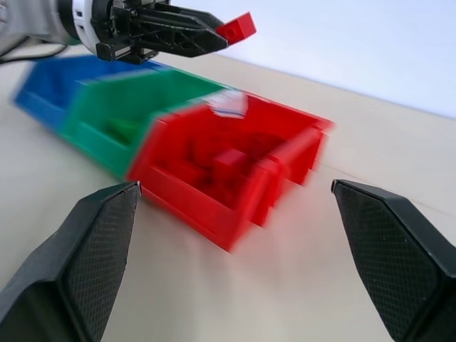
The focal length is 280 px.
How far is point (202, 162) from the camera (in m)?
0.29
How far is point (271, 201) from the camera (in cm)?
23.4
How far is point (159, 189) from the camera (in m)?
0.25
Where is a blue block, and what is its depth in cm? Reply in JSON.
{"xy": [51, 90], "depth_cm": 38.5}
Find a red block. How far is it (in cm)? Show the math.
Pixel: (239, 28)
Endpoints: (223, 37), (253, 21)
Apparent span = sqrt((253 - 223)^2 + (37 - 21)^2) = 34 px
Actual span ≈ 2.4 cm
Depth = focal length * actual span / apparent span = 280 * 2.4 / 34 = 19.8 cm
